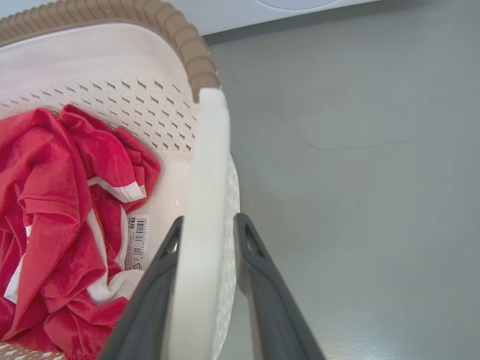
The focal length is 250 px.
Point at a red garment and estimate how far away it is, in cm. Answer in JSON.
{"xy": [30, 163], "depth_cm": 17.7}
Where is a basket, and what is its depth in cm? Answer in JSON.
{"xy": [104, 55], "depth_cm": 13.1}
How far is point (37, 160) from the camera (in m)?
0.177
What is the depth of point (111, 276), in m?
0.183
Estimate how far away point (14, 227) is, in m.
0.186
